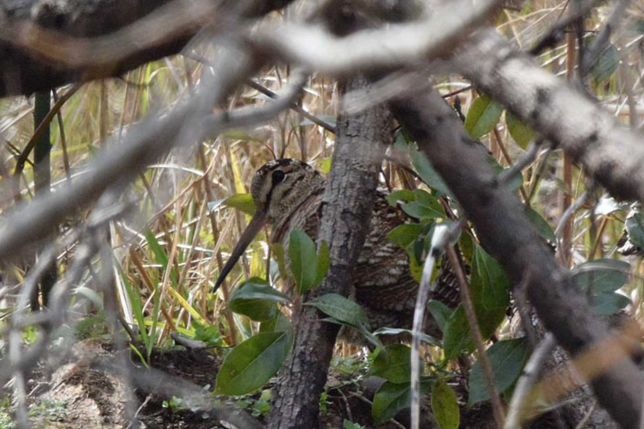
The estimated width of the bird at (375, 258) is 145 millimetres.
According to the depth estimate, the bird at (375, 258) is 999 millimetres from the camera.
